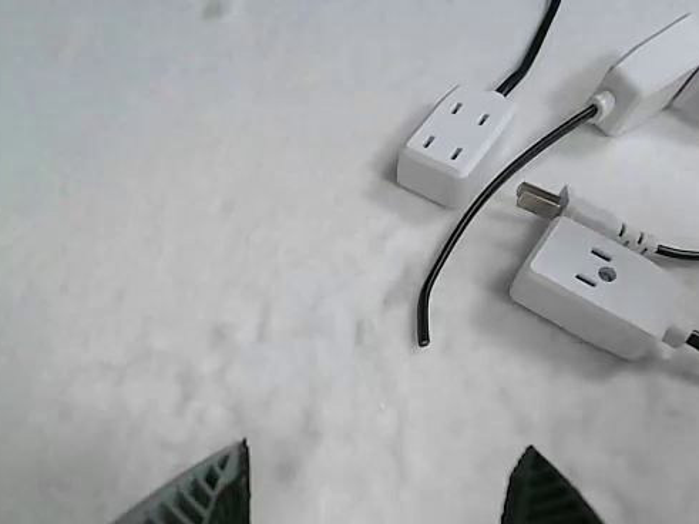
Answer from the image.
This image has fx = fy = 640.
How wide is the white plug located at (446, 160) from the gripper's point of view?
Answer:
Looks like 3.1 centimetres.
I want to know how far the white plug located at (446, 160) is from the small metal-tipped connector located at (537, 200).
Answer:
Just about 3.7 centimetres.
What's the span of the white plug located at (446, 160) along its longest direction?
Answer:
Approximately 4.9 centimetres.
